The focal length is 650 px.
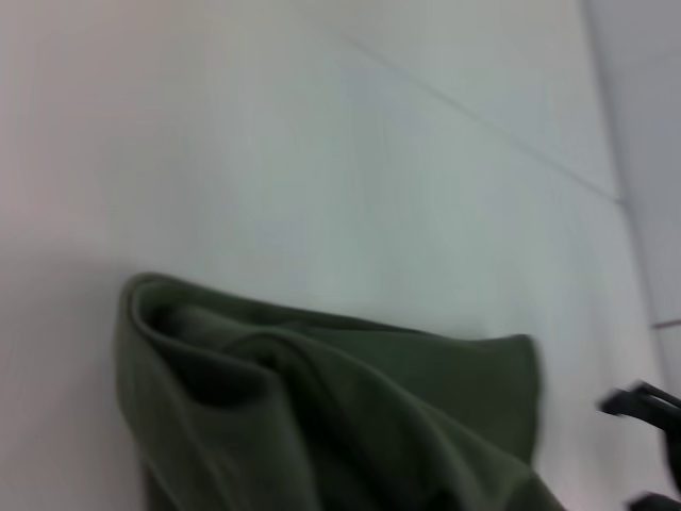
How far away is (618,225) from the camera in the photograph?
2.721 feet

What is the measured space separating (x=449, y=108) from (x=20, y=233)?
396mm

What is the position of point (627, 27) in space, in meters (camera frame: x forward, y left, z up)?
(0.943, -0.423, 0.334)

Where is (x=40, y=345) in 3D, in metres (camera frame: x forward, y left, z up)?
(0.253, 0.113, -0.033)

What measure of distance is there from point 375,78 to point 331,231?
14.8 cm

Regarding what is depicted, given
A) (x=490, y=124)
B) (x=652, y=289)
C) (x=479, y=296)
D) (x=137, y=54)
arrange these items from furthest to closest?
(x=652, y=289), (x=490, y=124), (x=479, y=296), (x=137, y=54)

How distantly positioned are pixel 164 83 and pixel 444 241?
25.2 cm

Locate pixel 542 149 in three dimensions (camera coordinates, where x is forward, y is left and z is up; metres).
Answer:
(0.698, -0.223, 0.117)

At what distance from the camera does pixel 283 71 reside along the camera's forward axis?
40.8 cm

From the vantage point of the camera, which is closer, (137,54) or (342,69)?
(137,54)

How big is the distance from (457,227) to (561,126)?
31.9cm

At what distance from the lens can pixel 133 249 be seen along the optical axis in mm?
295

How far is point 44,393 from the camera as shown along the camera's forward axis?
249 mm

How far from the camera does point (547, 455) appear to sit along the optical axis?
530mm

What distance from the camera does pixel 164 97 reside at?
0.33 m

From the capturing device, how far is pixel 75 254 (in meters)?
0.27

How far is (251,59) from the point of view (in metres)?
0.39

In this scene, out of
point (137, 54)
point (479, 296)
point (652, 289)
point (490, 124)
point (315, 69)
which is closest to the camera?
point (137, 54)

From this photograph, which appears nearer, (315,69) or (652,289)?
(315,69)

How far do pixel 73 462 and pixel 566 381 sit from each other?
0.47 metres

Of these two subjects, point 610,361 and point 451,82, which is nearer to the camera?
point 451,82

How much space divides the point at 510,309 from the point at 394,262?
0.519 feet

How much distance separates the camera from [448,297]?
1.585 feet
